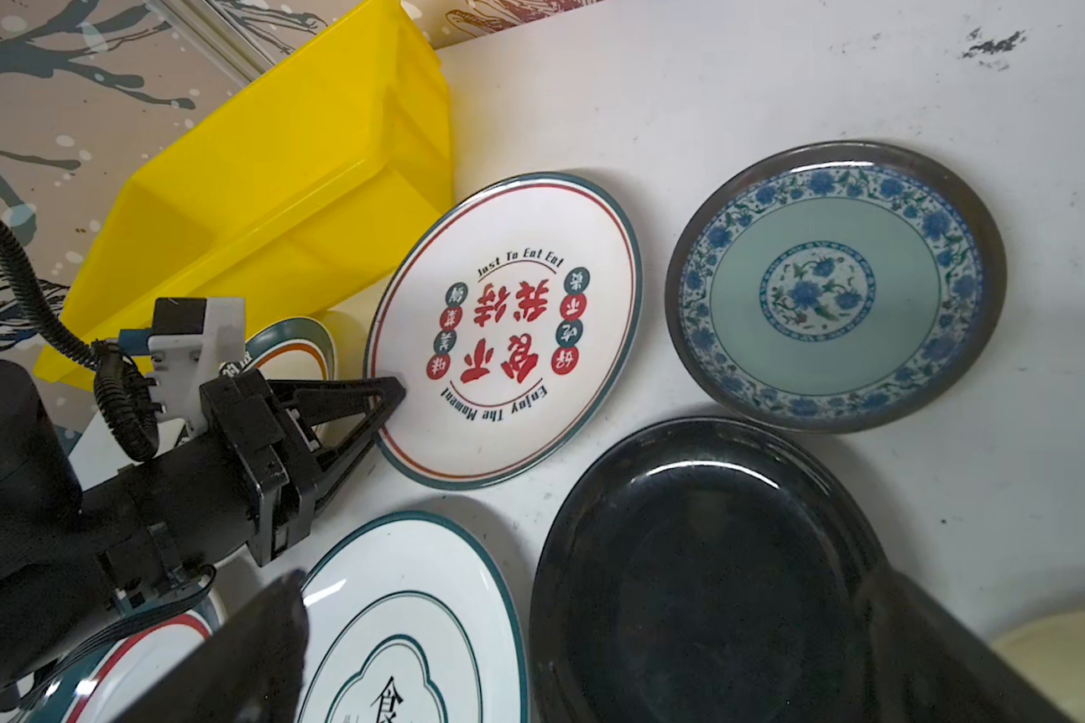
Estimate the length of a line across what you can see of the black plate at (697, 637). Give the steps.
Real span ≈ 13.3 cm
Opposite edges: (531, 603), (851, 603)
Apparent span = 851 - 531 = 320 px
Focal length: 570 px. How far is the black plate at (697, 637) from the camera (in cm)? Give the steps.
Depth = focal length · real span / apparent span = 570 · 13.3 / 320 = 23.7 cm
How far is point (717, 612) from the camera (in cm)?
23.2
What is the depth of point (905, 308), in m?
0.26
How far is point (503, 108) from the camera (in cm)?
50.8
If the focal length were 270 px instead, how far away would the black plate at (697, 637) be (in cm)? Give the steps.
Depth = focal length · real span / apparent span = 270 · 13.3 / 320 = 11.2 cm
